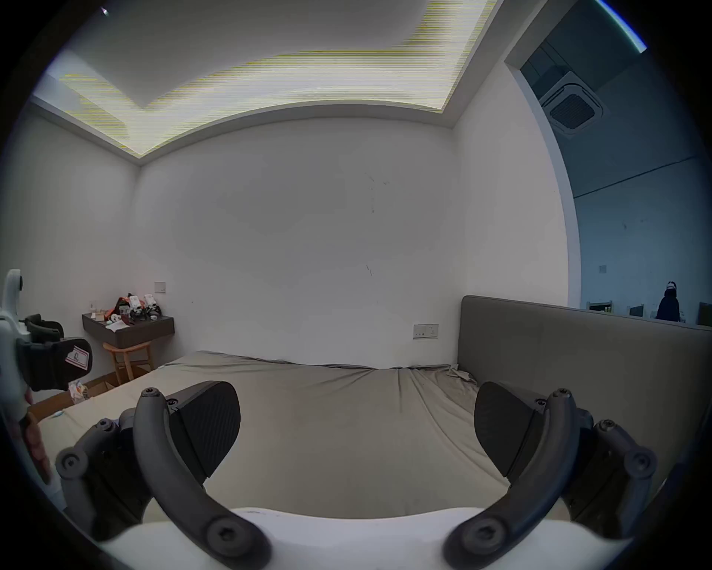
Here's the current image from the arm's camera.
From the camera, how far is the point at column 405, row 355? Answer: 63.4 centimeters
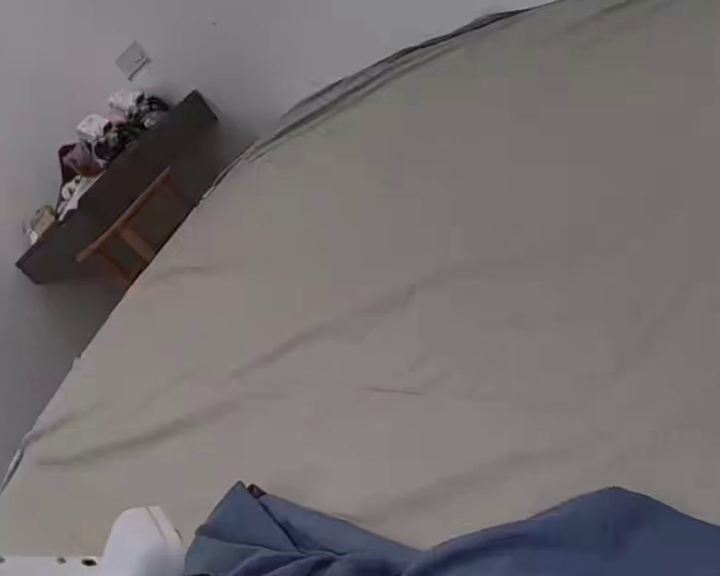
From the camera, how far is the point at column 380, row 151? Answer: 85.8 centimeters
